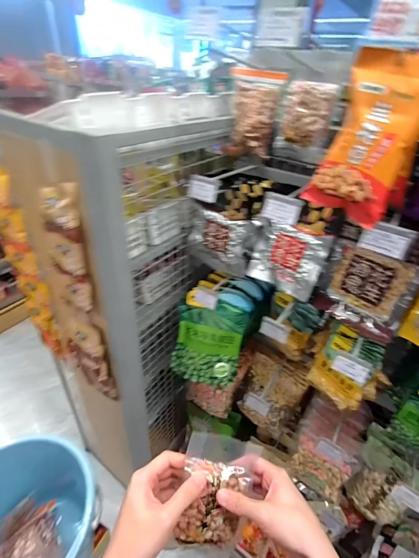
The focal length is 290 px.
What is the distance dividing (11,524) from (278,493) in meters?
0.694

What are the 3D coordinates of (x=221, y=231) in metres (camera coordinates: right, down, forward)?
(0.028, -0.110, 0.671)

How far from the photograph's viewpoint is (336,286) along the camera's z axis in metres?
0.637

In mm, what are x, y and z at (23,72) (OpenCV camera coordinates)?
(-1127, -1257, 1788)

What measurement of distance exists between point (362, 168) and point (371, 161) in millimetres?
13

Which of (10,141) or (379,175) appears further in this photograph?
(10,141)

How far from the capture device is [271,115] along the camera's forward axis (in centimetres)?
63.3

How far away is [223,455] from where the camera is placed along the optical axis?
376mm

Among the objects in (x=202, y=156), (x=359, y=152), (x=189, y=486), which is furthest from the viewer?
(x=202, y=156)

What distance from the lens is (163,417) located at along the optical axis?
1080mm

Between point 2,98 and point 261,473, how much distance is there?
2.308 meters

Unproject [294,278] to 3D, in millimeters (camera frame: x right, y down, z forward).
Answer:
(191, -2, 662)

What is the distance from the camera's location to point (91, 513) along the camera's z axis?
578mm

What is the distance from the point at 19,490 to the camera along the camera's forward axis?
696 mm

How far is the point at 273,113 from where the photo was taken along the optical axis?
63.0cm

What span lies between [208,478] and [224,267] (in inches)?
17.85

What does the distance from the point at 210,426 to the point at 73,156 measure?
0.931 m

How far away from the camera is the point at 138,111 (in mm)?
533

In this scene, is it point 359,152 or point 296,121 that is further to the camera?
point 296,121

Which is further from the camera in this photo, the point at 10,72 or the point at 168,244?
the point at 10,72

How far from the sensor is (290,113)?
1.890 ft

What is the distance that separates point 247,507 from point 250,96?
0.723m

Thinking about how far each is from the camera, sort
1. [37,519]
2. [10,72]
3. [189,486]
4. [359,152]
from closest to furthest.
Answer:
[189,486] < [359,152] < [37,519] < [10,72]
